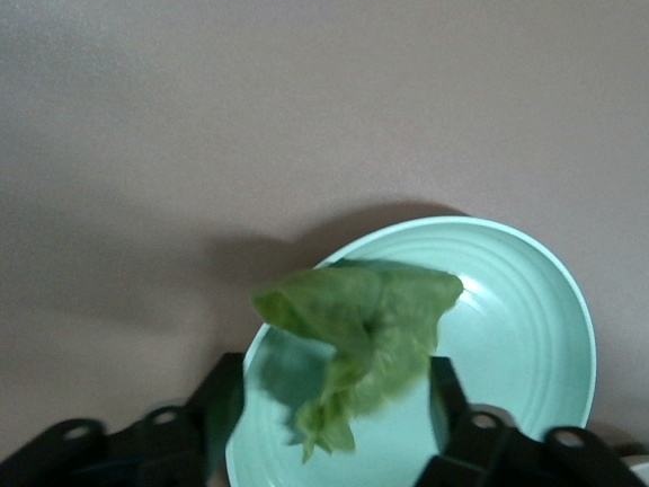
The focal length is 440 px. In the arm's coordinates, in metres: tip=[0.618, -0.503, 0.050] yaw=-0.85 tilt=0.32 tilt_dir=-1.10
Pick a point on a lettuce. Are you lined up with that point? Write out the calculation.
Lettuce: at (361, 329)
Going straight down, the gripper lands at: (333, 379)
Gap right in the picture ≈ 0.012 m
Gap up in the picture ≈ 0.019 m
Picture right, in the arm's axes = (cos(yaw), sin(yaw)) = (cos(-0.85), sin(-0.85)) = (0.660, -0.751)
Picture up, in the arm's axes = (-sin(yaw), cos(yaw)) = (0.751, 0.660)
Move = gap right × picture right + gap up × picture up = 0.012 × (0.660, -0.751) + 0.019 × (0.751, 0.660) = (0.022, 0.004) m
New position = tip + move = (0.618, -0.503) + (0.022, 0.004) = (0.640, -0.499) m
Distance to move = √(0.022² + 0.004²) = 0.022 m
Lined up (within 0.02 m)? 0.022 ≥ 0.02, so no
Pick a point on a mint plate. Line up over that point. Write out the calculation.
Mint plate: at (531, 329)
Going straight down, the gripper lands at: (333, 379)
Gap right in the picture ≈ 0.117 m
Gap up in the picture ≈ -0.009 m, ignoring height (the point only appears above the landing spot because of the viewpoint)
Picture right, in the arm's axes = (cos(yaw), sin(yaw)) = (cos(-0.85), sin(-0.85)) = (0.660, -0.751)
Picture up, in the arm's axes = (-sin(yaw), cos(yaw)) = (0.751, 0.660)
Move = gap right × picture right + gap up × picture up = 0.117 × (0.660, -0.751) + (-0.009) × (0.751, 0.660) = (0.070, -0.094) m
New position = tip + move = (0.618, -0.503) + (0.070, -0.094) = (0.688, -0.597) m
Distance to move = √(0.070² + (-0.094)²) = 0.117 m
Lined up before moving (within 0.02 m)? 0.117 ≥ 0.02, so no
